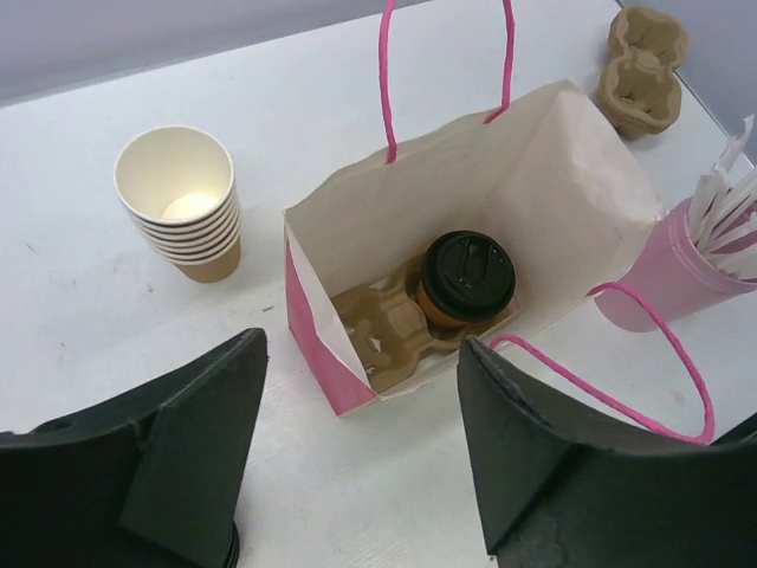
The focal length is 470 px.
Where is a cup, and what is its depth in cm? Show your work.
Location: (466, 286)
Opposite edges: (421, 279), (515, 279)
Size in the image = 515 - 421 = 94 px
True size: about 8.6 cm
Depth = focal length * true size / size in the image = 470 * 8.6 / 94 = 43.0 cm
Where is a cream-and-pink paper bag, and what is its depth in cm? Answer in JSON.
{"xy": [537, 174], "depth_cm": 35.7}
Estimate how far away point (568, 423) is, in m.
0.079
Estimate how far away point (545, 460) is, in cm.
7.0
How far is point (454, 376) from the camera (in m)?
0.503
